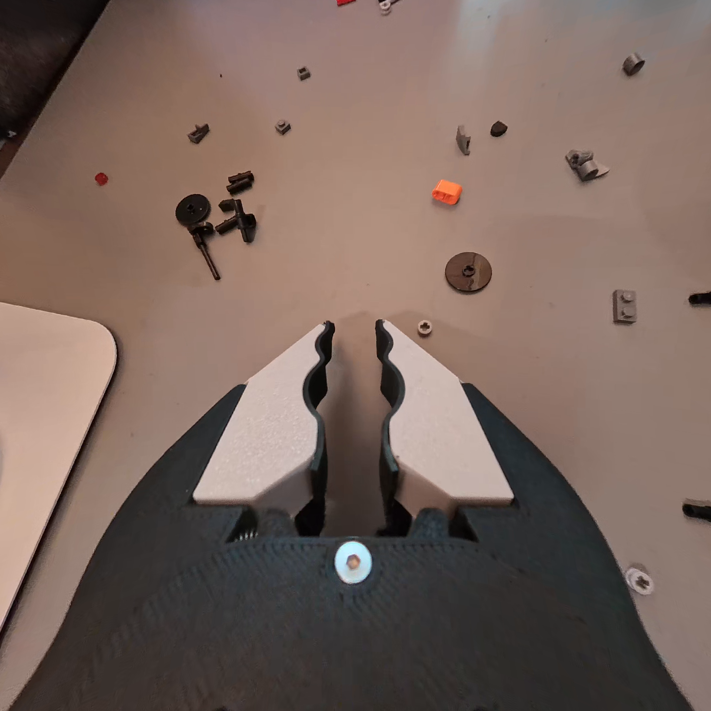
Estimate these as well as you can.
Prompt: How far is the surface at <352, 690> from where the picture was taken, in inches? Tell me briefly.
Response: Depth: 1.5 in.

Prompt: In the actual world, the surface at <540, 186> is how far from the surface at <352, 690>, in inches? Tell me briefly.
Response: Straight line: 8.7 in.

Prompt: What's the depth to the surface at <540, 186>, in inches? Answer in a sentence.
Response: The camera is 6.7 in from the surface at <540, 186>.

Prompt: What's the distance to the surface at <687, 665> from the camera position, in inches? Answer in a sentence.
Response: I'd say 4.3 in.

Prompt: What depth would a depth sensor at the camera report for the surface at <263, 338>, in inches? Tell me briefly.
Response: 6.7 in, roughly.

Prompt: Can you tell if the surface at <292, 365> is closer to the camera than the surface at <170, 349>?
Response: Yes

